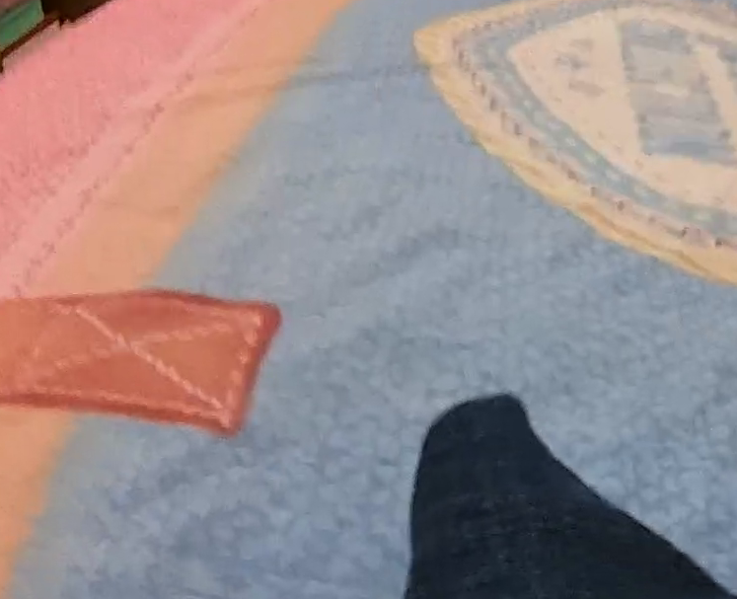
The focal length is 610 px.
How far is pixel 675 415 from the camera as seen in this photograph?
0.474ft

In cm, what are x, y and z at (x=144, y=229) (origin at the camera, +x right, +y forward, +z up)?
(-8.2, 20.9, 2.8)

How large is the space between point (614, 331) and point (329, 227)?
100 millimetres

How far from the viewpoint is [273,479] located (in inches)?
5.49

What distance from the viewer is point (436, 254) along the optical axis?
196mm

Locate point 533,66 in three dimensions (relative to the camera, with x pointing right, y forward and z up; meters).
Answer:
(0.083, 0.306, 0.131)

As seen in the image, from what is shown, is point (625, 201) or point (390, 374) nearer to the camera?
point (390, 374)

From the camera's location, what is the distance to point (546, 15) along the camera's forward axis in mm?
366

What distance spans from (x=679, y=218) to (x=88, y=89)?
0.305 m

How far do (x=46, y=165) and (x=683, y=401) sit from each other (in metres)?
0.273

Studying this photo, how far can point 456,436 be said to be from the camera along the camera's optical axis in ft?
0.467

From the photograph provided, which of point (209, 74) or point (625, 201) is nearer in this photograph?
point (625, 201)

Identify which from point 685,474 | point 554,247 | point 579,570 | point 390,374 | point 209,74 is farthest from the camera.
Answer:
point 209,74

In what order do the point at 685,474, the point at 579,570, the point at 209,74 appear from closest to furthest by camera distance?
the point at 579,570, the point at 685,474, the point at 209,74

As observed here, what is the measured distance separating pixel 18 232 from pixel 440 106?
18.9 cm

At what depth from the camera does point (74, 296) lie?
0.186m

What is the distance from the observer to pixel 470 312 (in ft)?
0.580

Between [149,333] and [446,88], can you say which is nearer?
[149,333]

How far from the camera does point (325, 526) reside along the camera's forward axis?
130 mm

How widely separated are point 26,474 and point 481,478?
12.1 centimetres

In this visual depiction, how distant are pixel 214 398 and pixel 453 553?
0.077 meters

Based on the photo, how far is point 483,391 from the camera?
155 mm

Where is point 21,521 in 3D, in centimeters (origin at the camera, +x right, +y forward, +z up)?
(-9.4, 13.2, -5.1)
